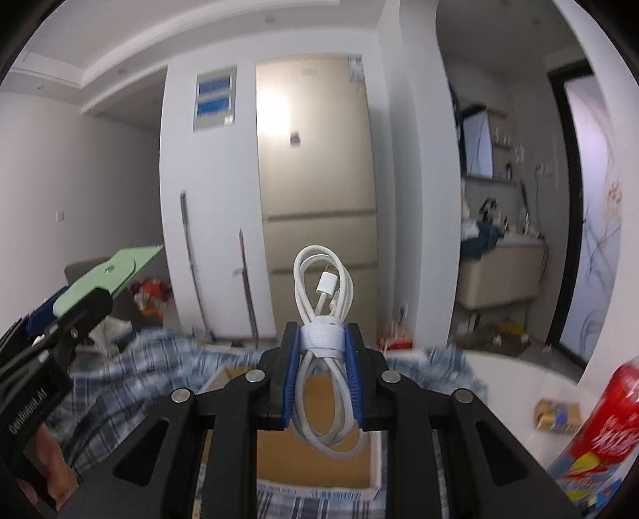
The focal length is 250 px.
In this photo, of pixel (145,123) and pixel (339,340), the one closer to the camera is pixel (339,340).
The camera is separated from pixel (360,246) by 1.1 m.
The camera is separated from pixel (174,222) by 1.6 m.
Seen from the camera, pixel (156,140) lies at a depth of 2.8 m.
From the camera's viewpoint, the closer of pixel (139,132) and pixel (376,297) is pixel (376,297).
